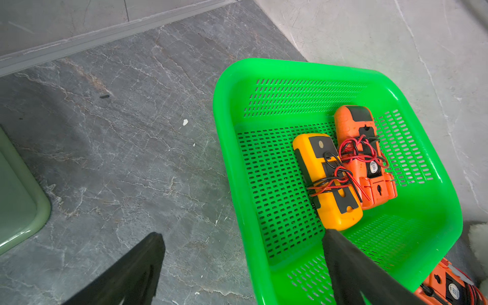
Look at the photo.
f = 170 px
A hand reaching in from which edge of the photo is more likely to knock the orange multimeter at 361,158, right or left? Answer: right
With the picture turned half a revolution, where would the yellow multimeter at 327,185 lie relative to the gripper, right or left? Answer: left
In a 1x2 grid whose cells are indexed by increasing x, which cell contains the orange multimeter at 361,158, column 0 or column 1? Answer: column 1
